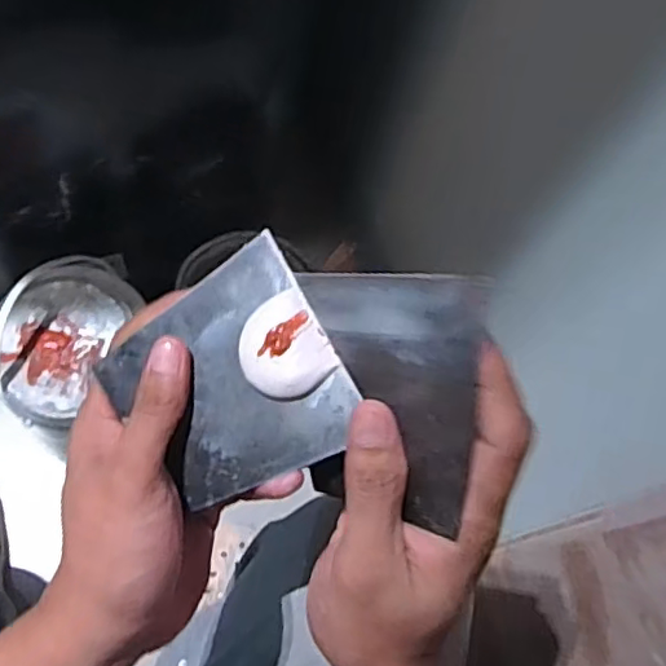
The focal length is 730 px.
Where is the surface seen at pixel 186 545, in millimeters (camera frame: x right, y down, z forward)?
(-66, 94, 311)

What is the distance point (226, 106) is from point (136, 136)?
0.110 metres

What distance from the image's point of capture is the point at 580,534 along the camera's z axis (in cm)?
56.0

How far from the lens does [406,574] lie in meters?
0.279

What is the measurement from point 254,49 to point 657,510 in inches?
24.20

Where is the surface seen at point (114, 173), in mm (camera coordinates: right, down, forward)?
(-260, -185, 836)

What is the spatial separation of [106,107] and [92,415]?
60.2cm

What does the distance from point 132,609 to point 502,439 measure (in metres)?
0.157

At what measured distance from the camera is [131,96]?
0.820 meters

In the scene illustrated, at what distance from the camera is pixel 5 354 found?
2.256ft

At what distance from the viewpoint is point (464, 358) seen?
261 mm

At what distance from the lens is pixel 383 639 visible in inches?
11.09

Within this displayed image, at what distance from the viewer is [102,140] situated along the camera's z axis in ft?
2.710

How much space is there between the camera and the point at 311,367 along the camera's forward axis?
30.5 cm

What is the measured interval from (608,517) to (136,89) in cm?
64.6

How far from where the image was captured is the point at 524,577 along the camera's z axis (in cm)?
64.3

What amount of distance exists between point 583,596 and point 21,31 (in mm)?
748

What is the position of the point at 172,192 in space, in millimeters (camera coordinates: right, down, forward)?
(-198, -167, 865)
